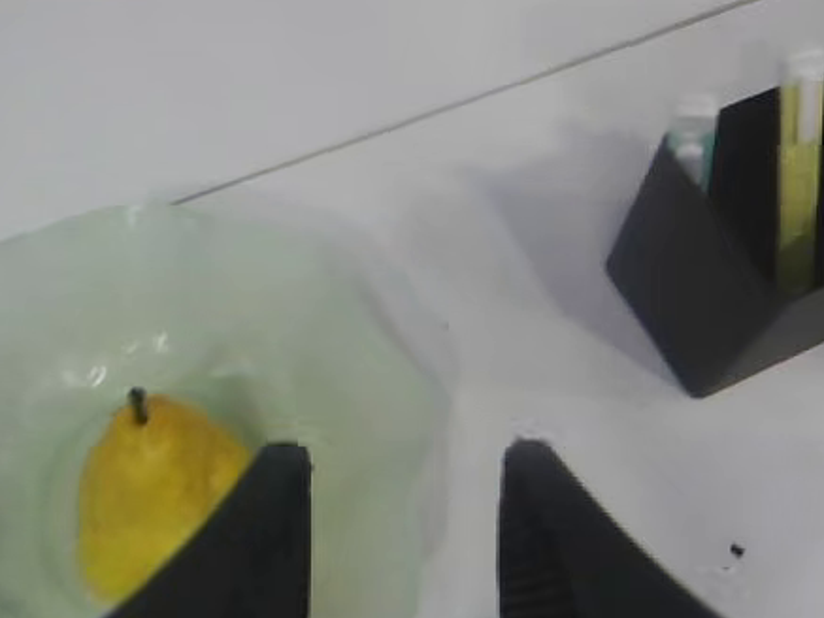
left or right for the black pen holder at pixel column 692, row 257
[1] left
[2] right
Answer:
2
Looking down the gripper's axis, how far ahead of the tips is the black pen holder at pixel column 692, row 257?
[1] 39.3 centimetres
[2] 22.2 centimetres
Answer:
2
